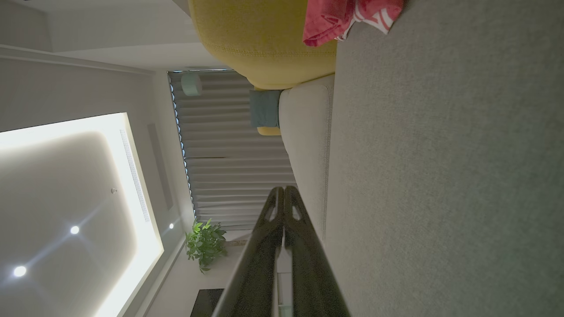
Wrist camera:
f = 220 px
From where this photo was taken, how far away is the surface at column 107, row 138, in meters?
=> 2.613 meters
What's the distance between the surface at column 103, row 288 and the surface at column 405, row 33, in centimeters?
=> 355.6 centimeters
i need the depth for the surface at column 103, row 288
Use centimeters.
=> 251.2 centimeters
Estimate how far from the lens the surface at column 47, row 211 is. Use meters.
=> 1.895 meters
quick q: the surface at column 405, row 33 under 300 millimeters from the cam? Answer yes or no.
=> Yes
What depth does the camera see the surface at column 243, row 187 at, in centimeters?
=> 415.9 centimeters
